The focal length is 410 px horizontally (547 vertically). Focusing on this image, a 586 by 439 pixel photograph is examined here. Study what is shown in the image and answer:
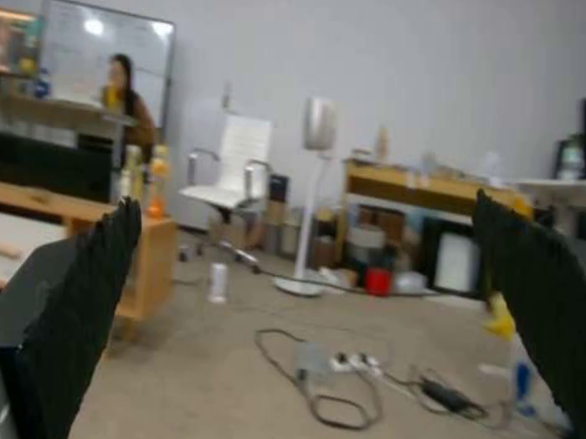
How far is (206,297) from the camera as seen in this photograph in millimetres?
2305

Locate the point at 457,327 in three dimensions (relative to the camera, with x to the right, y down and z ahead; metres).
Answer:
(1.068, 0.528, 2.717)

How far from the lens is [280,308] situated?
7.756ft

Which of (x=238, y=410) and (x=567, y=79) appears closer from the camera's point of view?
(x=238, y=410)

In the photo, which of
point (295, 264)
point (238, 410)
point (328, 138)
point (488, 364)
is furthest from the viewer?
point (295, 264)

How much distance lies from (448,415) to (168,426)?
102.0cm

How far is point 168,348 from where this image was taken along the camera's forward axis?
5.271 ft

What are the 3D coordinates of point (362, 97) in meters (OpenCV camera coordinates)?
(0.727, -0.966, 4.335)

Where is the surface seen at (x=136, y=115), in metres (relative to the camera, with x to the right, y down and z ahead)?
(-1.309, -0.649, 3.339)

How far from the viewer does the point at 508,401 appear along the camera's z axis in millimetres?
1750

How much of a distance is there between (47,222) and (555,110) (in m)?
4.68

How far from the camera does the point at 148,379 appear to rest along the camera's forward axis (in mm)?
1363

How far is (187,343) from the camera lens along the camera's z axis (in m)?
1.69

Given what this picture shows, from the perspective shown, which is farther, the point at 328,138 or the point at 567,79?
the point at 567,79

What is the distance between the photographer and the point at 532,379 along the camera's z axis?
5.314ft

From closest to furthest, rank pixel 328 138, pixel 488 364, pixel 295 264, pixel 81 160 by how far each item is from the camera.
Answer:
pixel 81 160 < pixel 488 364 < pixel 328 138 < pixel 295 264

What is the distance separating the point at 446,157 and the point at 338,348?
2903 millimetres

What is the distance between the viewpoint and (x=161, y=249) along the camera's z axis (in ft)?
4.95

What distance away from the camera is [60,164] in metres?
1.65

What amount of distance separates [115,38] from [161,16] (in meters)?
0.54

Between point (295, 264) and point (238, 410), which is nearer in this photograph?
point (238, 410)

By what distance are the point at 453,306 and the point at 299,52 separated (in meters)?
2.46

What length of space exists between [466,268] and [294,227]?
1499 mm
